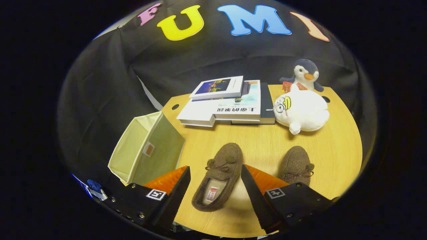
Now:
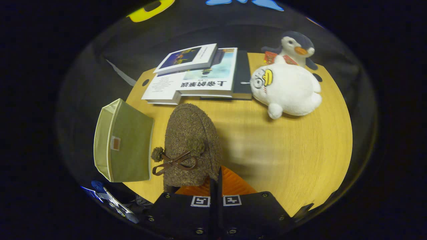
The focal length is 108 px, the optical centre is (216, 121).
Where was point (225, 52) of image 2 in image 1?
[250, 84]
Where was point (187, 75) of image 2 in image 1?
[222, 102]
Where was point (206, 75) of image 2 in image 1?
[239, 103]
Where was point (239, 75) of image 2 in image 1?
[263, 103]
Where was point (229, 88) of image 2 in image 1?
[258, 113]
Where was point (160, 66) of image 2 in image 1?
[195, 92]
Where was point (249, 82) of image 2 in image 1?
[272, 109]
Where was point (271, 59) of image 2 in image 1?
[288, 88]
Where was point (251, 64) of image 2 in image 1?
[272, 94]
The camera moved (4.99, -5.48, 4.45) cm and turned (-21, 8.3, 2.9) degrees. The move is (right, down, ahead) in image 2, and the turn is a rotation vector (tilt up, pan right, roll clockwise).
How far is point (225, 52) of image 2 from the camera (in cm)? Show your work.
Match in image 1: (250, 84)
Lens distortion: too large to triangulate
Estimated depth: about 31.2 cm
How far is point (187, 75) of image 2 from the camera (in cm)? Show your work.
Match in image 1: (222, 102)
Lens distortion: too large to triangulate
Estimated depth: about 30.1 cm
